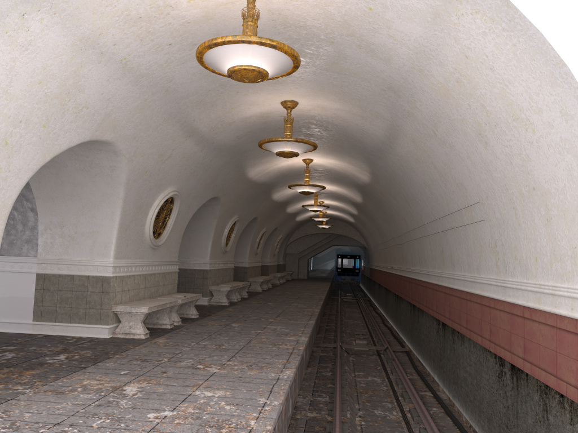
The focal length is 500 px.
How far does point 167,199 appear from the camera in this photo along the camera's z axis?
33.3 feet

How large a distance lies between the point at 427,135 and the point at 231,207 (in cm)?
842

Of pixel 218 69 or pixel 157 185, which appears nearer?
pixel 218 69

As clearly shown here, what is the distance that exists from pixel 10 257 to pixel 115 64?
4.45 meters

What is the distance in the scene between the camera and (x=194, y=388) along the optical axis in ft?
16.9

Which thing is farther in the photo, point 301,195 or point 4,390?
point 301,195

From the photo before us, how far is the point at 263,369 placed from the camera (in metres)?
6.17

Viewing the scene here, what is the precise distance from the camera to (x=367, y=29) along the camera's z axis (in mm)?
5246

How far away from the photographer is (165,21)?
5.26m

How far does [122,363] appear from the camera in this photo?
6189 millimetres

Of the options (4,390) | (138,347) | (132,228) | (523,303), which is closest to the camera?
(4,390)

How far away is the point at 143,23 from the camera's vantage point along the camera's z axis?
5155 mm

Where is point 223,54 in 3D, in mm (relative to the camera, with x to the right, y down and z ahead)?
(-593, -1475, 4550)

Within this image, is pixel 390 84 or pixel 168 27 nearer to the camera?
pixel 168 27

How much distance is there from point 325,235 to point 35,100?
1128 inches

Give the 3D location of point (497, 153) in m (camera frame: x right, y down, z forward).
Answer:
(2.16, -0.66, 5.19)

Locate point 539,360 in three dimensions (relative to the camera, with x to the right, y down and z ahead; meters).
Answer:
(2.41, 1.39, 4.83)

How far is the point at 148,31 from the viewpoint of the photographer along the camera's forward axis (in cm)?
532

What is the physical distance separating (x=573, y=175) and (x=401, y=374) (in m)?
7.29

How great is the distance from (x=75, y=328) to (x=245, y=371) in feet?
11.7

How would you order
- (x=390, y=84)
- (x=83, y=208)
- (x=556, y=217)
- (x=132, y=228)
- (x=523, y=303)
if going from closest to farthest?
(x=556, y=217), (x=523, y=303), (x=390, y=84), (x=83, y=208), (x=132, y=228)

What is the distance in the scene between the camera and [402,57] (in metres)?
5.42

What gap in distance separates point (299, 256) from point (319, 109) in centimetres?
2566
